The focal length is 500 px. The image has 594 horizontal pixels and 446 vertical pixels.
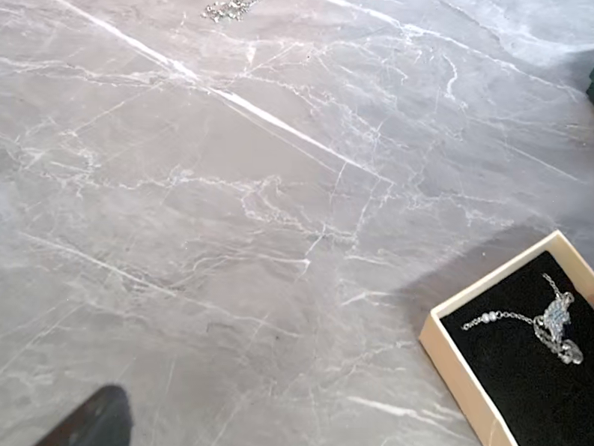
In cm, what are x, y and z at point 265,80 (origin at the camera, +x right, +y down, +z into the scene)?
(-2.1, -9.2, 34.1)

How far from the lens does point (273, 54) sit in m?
0.352

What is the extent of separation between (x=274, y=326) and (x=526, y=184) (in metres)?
0.172

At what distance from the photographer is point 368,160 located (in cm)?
31.1

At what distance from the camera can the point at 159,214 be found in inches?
11.66

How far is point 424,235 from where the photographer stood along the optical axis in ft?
0.944

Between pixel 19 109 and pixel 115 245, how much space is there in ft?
0.367

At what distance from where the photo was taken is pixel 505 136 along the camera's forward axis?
0.319 metres

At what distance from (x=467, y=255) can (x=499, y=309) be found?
0.152 ft

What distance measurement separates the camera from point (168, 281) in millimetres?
279

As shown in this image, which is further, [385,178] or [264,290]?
[385,178]

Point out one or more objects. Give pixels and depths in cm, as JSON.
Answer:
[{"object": "open box", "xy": [482, 423], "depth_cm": 23.0}]

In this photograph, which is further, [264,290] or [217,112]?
[217,112]

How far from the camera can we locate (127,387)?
25.8 cm

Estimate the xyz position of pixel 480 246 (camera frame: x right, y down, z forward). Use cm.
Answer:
(10.6, 1.2, 28.4)

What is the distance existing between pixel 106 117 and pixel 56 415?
15.6 centimetres

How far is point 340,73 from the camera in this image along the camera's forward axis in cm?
34.5

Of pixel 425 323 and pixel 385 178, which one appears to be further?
pixel 385 178
